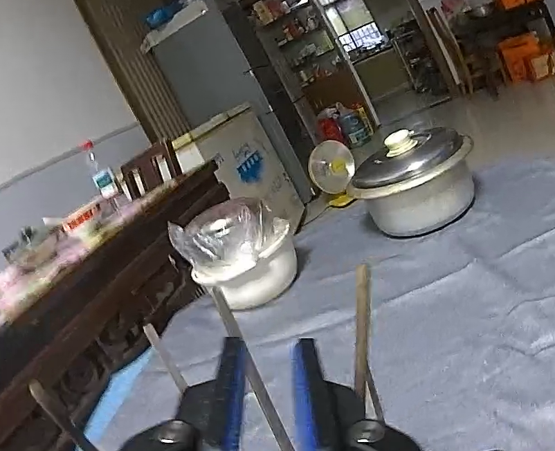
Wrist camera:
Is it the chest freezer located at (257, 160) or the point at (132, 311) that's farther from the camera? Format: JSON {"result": "chest freezer located at (257, 160)"}
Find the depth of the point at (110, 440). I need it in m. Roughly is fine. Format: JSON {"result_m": 0.5}
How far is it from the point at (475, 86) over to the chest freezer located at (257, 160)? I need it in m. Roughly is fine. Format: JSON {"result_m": 2.9}
